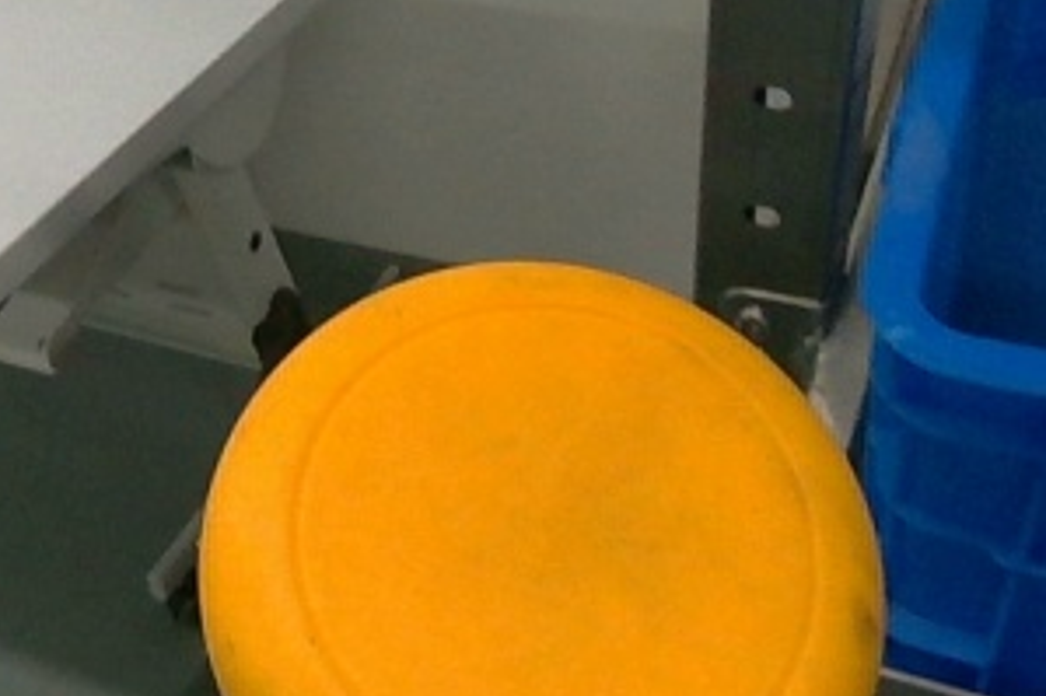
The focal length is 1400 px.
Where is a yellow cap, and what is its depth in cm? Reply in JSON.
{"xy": [543, 578], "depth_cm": 7.3}
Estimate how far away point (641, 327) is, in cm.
8.2
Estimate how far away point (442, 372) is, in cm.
8.0
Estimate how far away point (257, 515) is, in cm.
7.5
